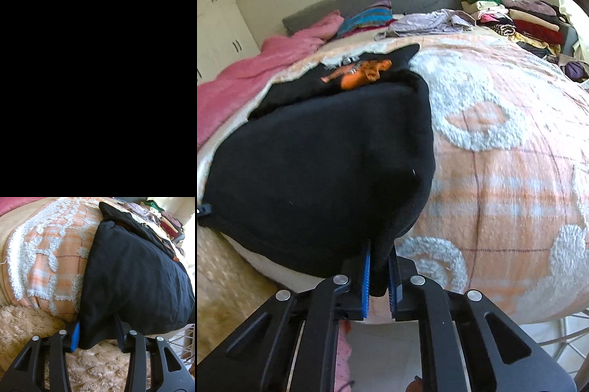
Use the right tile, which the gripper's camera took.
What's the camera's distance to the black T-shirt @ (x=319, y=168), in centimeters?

About 16 cm.

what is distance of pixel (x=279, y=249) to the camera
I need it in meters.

About 0.14 m.

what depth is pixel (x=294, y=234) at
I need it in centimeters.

About 14 cm.

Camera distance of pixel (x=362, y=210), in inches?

About 5 in.

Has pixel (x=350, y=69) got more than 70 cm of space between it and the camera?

No.

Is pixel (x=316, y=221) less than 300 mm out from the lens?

Yes.

